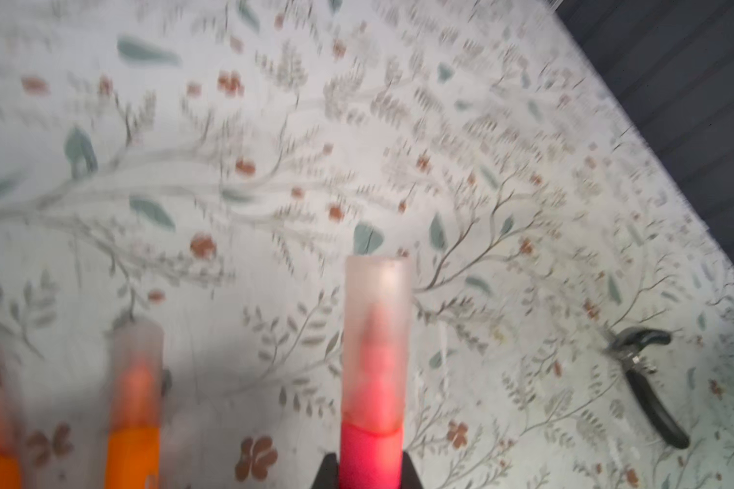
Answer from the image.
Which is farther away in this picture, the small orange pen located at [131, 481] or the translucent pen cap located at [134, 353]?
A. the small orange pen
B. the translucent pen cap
B. the translucent pen cap
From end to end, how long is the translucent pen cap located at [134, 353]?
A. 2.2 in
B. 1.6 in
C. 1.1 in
B. 1.6 in
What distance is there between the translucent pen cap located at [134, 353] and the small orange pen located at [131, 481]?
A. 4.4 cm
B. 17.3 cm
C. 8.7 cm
A. 4.4 cm
